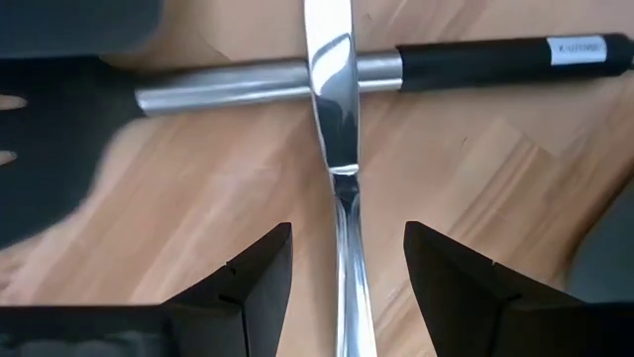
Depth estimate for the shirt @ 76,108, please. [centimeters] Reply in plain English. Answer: I'd need a view that shows the shirt, and this one doesn't.
Where in the image do you see the silver knife, and how far from the camera (in centimeters)? Answer: 337,149, 13.1 centimetres
